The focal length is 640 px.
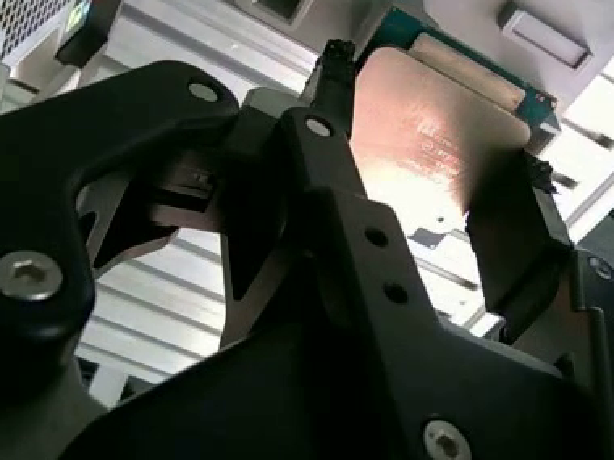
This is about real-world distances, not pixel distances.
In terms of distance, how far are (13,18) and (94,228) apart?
0.694 ft

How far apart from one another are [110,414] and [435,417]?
3.2 cm

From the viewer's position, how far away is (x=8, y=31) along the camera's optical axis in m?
0.269

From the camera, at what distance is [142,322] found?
0.577 m

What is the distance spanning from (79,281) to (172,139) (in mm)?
33

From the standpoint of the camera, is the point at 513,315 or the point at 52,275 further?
the point at 513,315

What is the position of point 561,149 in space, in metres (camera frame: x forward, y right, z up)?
(0.422, 0.174, 0.055)

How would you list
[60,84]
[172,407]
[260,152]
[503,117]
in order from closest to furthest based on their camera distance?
[172,407] → [260,152] → [503,117] → [60,84]

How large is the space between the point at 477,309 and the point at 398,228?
46.0 cm

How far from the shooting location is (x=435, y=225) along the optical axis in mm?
159

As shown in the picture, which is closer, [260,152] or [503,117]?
[260,152]

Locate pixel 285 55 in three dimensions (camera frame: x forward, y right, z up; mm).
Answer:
(401, -13, 110)

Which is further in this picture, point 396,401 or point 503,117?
point 503,117

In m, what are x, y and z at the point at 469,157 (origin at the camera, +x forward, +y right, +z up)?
(0.146, 0.038, 0.017)

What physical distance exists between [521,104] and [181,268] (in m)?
0.422

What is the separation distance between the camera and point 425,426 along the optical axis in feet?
0.212

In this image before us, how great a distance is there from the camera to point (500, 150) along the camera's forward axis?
144 millimetres

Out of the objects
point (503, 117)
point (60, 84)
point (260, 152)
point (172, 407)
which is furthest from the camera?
point (60, 84)

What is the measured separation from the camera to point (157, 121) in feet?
0.313

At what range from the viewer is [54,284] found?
6.8 cm

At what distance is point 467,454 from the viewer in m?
0.064

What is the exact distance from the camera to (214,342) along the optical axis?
1.923 feet

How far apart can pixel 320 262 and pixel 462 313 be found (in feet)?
1.543
